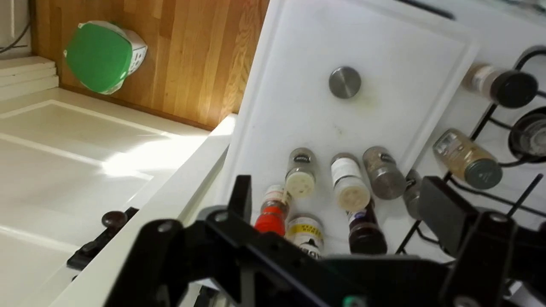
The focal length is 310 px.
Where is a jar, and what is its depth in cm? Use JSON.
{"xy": [472, 165], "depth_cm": 42.1}
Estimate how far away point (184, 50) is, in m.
1.550
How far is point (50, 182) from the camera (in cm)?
100.2
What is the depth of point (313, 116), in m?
0.492
